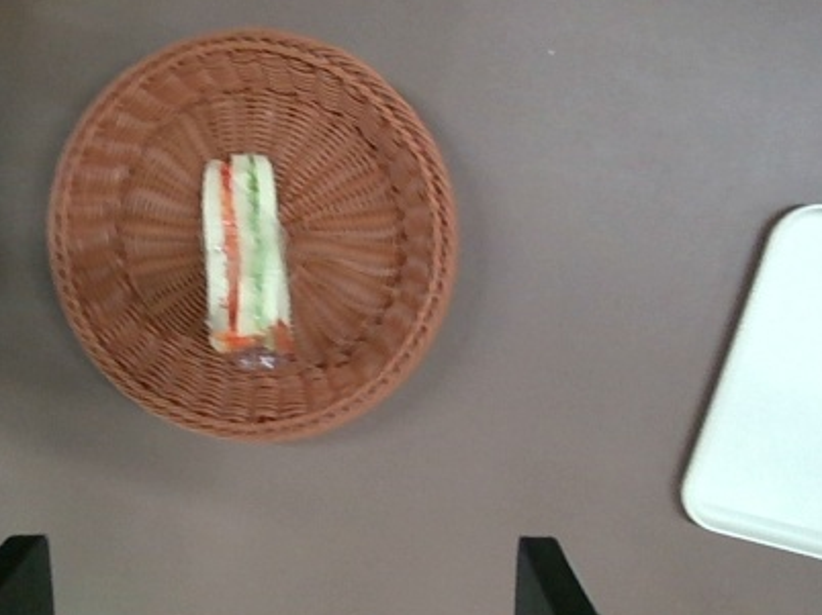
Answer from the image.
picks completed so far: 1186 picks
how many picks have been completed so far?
1186 picks

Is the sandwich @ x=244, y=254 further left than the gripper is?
Yes

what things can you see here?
a round brown woven basket, a wrapped sandwich, a white tray and the tips of two dark gripper fingers.

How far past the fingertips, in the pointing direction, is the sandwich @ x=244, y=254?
37.5 centimeters

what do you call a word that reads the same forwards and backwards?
it's called a palindrome, like the word level.

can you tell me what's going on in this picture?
it's a view from above of a wrapped sandwich sitting in a round wicker basket on a grey-brown surface, with part of a white tray off to the right and gripper fingers at the bottom edge.

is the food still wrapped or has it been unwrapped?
still wrapped in clear plastic

